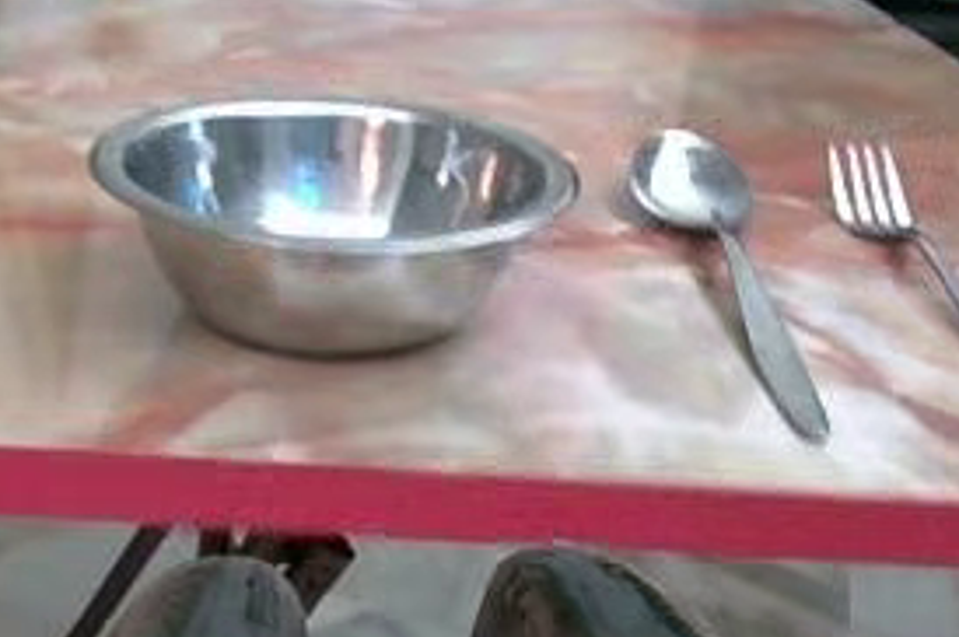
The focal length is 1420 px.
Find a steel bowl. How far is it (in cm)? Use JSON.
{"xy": [393, 190], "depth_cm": 39.6}
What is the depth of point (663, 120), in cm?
55.6
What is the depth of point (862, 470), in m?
0.311
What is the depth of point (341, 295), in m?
0.330
